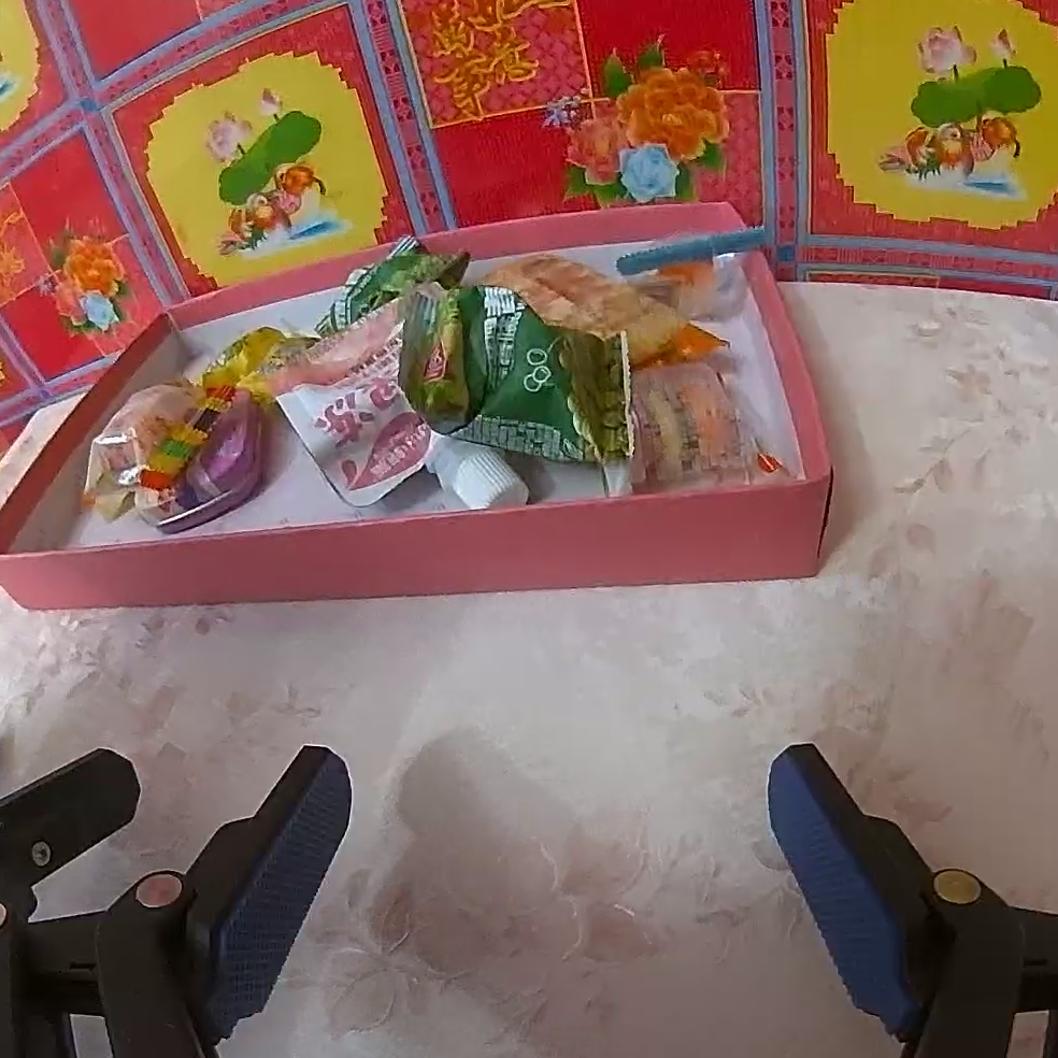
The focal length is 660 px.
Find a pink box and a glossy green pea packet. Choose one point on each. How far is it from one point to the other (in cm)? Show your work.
Pink box: pixel (761, 528), depth ~ 13.6 cm
Glossy green pea packet: pixel (486, 372), depth ~ 15.5 cm
Difference across the image ~ 7.3 cm
Depth difference = 15.5 - 13.6 = 1.9 cm
Total distance = sqrt(difference across the image**2 + depth difference**2) = sqrt(7.3**2 + 1.9**2) = 7.5 cm
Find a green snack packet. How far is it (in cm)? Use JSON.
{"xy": [409, 266], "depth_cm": 23.4}
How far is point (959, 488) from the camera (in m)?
0.158
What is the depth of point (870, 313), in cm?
22.0
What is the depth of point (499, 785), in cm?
13.0
